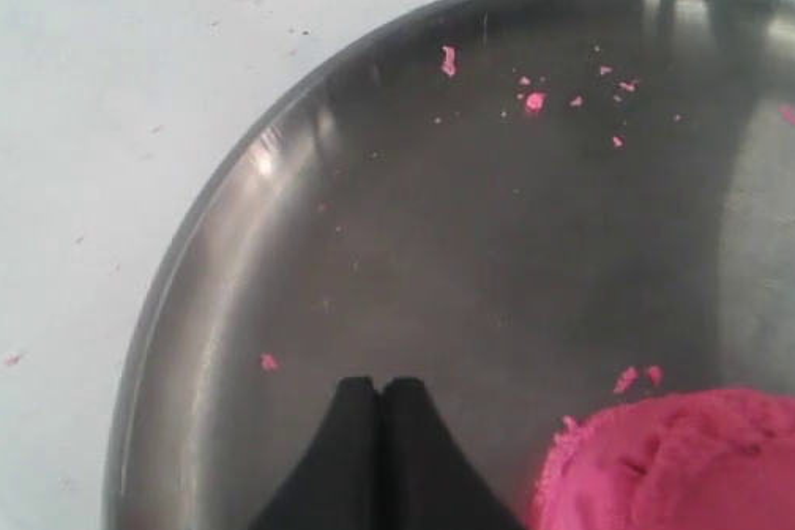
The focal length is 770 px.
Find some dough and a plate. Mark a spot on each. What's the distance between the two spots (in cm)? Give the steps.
Dough: pixel (721, 478), depth: about 13.3 cm
Plate: pixel (502, 231), depth: about 19.6 cm
Offset across the image: about 4.9 cm
Depth offset = 19.6 - 13.3 = 6.3 cm
Total distance = sqrt(offset across the image^2 + depth offset^2) = sqrt(4.9^2 + 6.3^2) = 8.0 cm
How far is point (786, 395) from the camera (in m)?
0.182
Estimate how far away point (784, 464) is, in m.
0.134
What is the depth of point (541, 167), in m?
0.205
